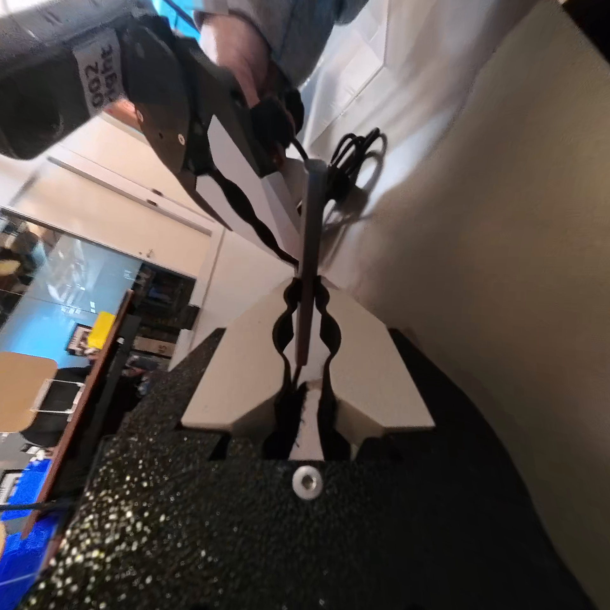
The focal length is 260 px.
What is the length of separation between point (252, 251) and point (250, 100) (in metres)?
0.25

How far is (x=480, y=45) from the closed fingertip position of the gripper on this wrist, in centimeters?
18.9

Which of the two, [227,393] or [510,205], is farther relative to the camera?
[510,205]

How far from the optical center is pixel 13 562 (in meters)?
1.10

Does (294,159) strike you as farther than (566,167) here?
Yes

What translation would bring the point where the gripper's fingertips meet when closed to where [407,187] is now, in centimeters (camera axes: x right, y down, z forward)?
(7.0, -6.5, 2.3)

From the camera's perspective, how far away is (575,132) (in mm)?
106

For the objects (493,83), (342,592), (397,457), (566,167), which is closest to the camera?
(342,592)

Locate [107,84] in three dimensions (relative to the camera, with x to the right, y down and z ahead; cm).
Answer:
(-11.3, -12.6, 14.6)

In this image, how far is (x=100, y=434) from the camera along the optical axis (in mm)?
1396

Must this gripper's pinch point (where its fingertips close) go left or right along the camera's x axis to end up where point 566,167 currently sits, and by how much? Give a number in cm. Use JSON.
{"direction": "right", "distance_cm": 10.7}

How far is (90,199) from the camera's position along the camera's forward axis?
360.2 cm

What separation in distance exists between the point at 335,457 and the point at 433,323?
0.309 feet

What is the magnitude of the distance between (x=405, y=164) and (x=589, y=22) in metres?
0.09

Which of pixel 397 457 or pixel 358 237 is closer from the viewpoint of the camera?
pixel 397 457

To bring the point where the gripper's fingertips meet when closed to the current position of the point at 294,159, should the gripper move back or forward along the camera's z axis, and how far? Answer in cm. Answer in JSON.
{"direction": "forward", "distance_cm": 2.5}

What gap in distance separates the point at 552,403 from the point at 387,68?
0.32 metres

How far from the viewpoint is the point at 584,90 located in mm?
108

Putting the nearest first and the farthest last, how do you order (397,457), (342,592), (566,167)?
(342,592)
(397,457)
(566,167)

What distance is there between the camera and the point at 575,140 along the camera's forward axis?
10.5 centimetres

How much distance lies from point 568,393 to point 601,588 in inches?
1.93

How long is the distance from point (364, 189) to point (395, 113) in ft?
0.23

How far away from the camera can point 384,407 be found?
68 mm

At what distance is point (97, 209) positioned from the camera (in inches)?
142.69

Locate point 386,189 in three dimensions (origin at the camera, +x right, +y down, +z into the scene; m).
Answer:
(0.061, -0.087, 0.193)

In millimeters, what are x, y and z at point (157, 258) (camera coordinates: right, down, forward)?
(-2263, -710, 3934)

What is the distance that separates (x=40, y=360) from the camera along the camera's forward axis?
1268mm
